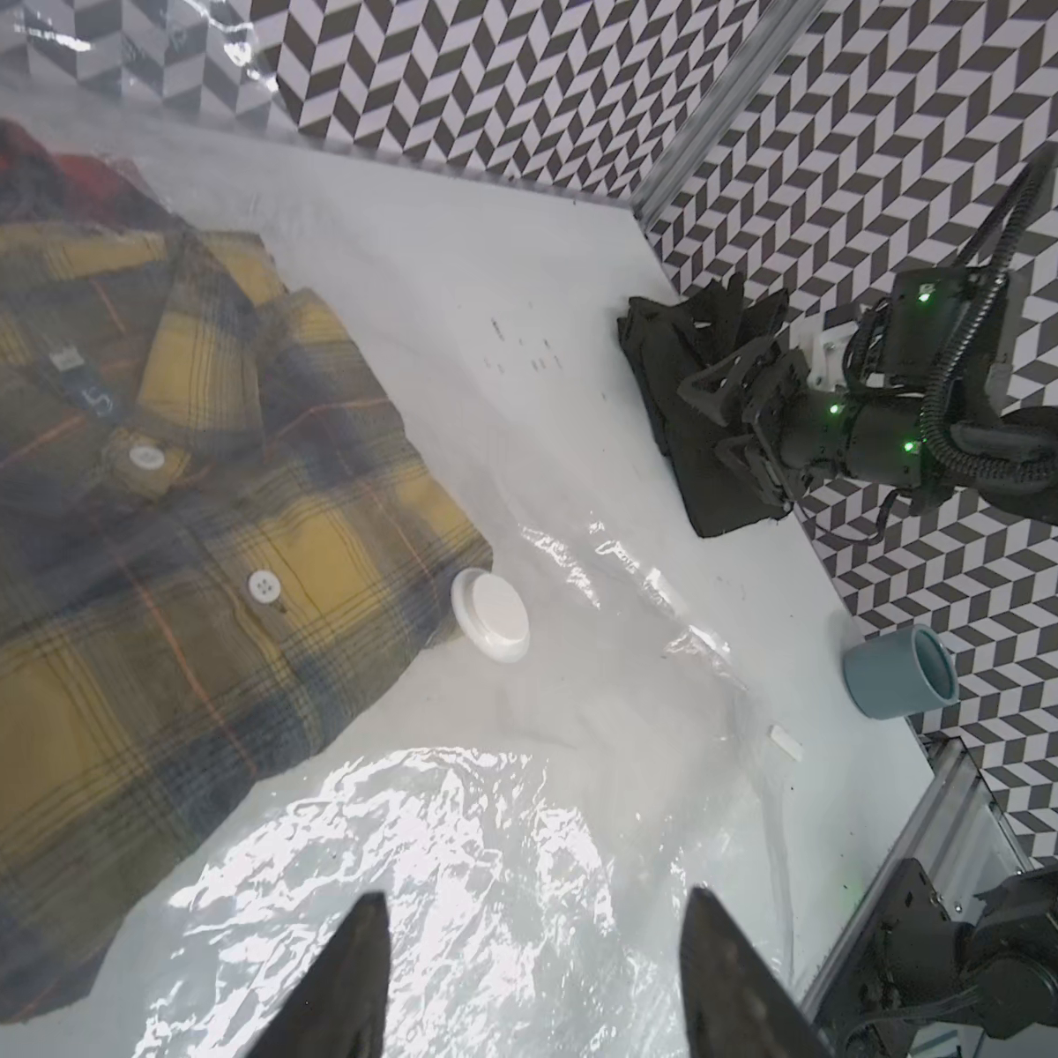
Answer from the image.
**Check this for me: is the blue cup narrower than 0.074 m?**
No.

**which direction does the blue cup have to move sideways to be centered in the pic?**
Left.

